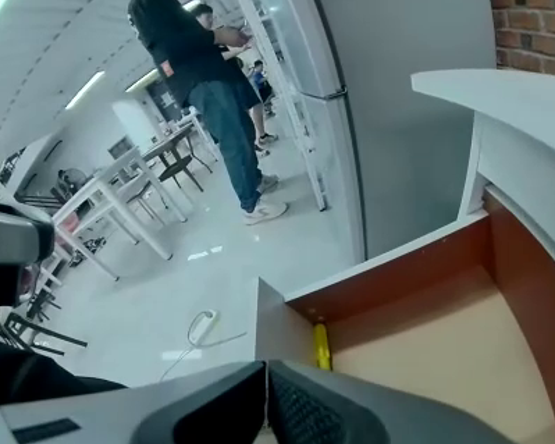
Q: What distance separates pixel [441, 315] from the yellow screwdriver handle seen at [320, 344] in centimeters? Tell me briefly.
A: Going straight from pixel [441, 315] to the yellow screwdriver handle seen at [320, 344] covers 17.7 centimetres.
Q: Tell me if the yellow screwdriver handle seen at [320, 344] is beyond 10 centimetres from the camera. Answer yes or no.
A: Yes
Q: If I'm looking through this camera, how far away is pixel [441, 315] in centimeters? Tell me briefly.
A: Pixel [441, 315] appears at a camera distance of 22.1 centimetres.
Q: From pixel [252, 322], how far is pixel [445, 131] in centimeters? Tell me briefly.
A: Going straight from pixel [252, 322] to pixel [445, 131] covers 71.0 centimetres.
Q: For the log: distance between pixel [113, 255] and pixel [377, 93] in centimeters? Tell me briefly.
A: A straight line from pixel [113, 255] to pixel [377, 93] would be 279.6 centimetres long.
